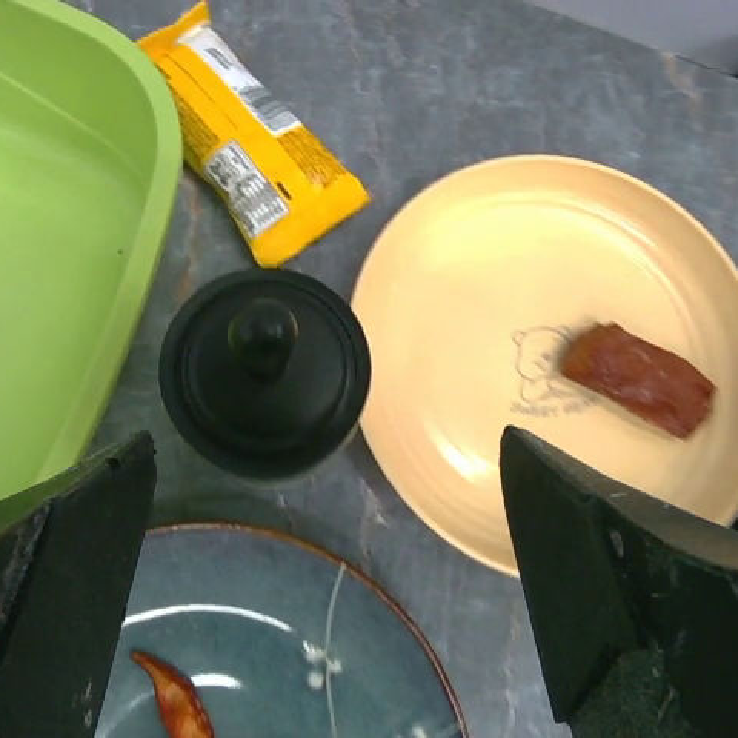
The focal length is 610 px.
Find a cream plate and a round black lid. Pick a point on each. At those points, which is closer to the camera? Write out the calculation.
Cream plate: at (518, 252), depth ~ 30.2 cm
Round black lid: at (266, 357), depth ~ 15.0 cm
Comparison: 15.0 < 30.2
Answer: round black lid
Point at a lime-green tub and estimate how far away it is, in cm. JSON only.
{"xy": [9, 152], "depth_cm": 29.1}
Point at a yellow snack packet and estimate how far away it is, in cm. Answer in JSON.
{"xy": [286, 191], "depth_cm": 28.6}
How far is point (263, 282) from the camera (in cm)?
17.9
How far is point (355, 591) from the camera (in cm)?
24.5
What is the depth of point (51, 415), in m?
0.267
